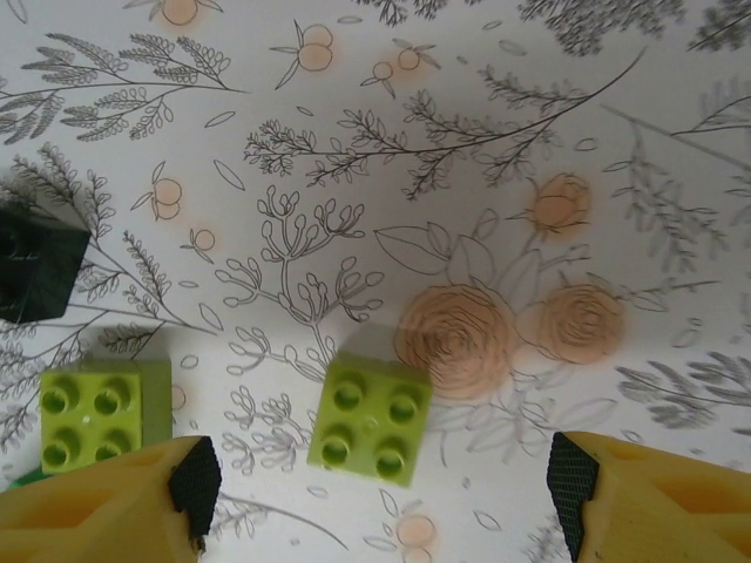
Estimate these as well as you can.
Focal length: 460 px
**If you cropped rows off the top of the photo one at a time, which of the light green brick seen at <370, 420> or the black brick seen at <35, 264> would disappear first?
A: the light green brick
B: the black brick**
B

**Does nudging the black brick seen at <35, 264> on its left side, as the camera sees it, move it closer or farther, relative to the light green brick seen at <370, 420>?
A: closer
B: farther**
A

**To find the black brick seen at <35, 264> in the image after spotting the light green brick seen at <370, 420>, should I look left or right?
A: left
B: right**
A

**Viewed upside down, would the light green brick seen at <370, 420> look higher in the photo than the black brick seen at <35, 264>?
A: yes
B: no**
A

